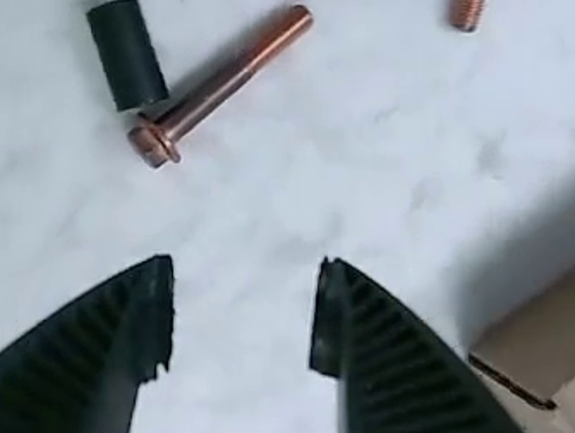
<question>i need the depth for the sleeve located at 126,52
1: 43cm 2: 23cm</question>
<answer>2: 23cm</answer>
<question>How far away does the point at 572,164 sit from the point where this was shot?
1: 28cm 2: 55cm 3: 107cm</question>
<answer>1: 28cm</answer>
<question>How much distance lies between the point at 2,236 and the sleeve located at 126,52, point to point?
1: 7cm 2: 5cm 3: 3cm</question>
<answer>1: 7cm</answer>
